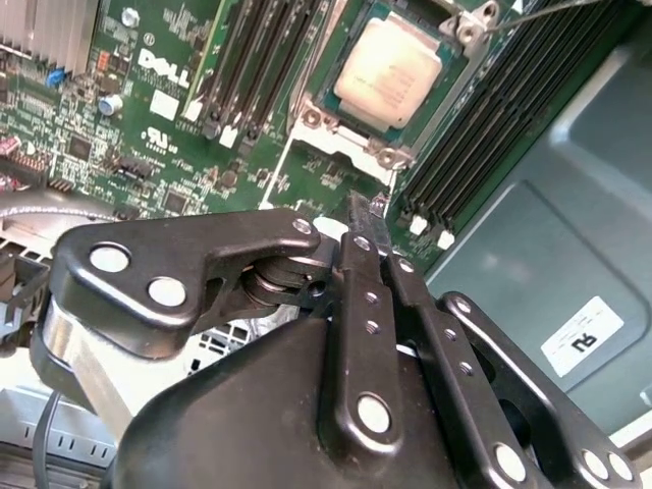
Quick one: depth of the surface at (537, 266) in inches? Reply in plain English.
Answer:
From the viewpoint of this photo, the surface at (537, 266) is 7.3 in away.
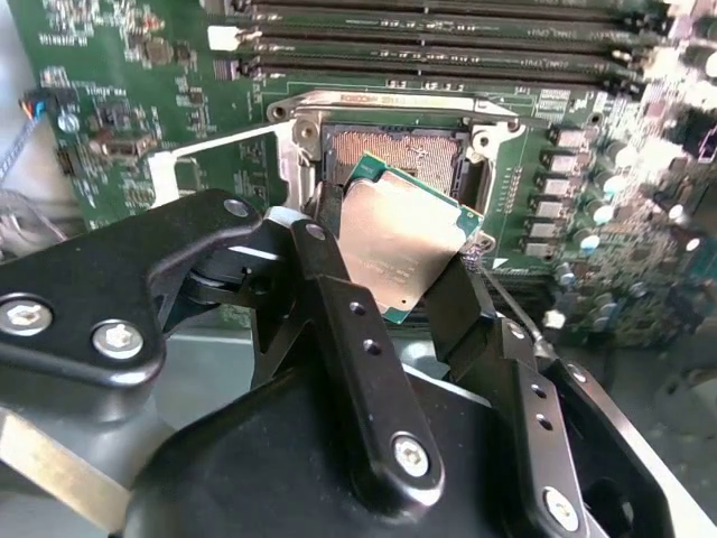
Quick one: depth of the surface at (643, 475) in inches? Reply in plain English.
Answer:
From the viewpoint of this photo, the surface at (643, 475) is 3.5 in away.
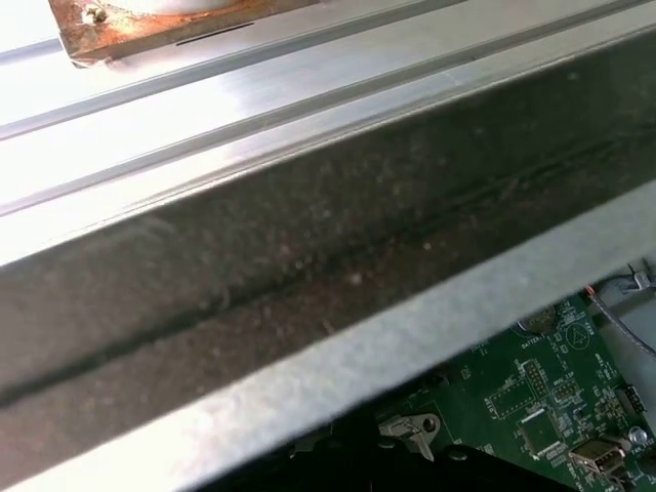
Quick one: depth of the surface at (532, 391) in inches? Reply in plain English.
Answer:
From the viewpoint of this photo, the surface at (532, 391) is 7.2 in away.
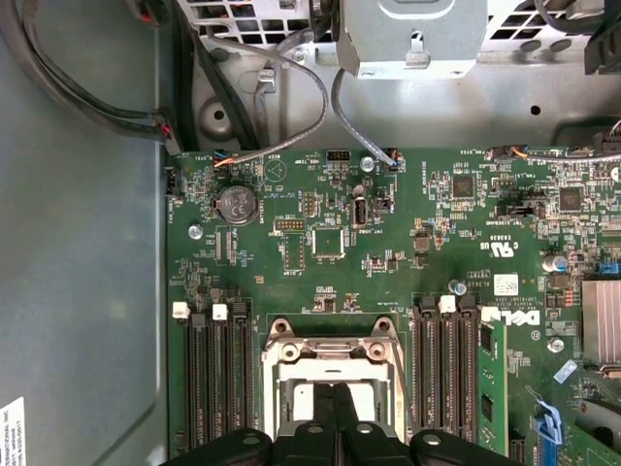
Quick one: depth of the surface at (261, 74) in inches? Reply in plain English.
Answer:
From the viewpoint of this photo, the surface at (261, 74) is 8.7 in away.
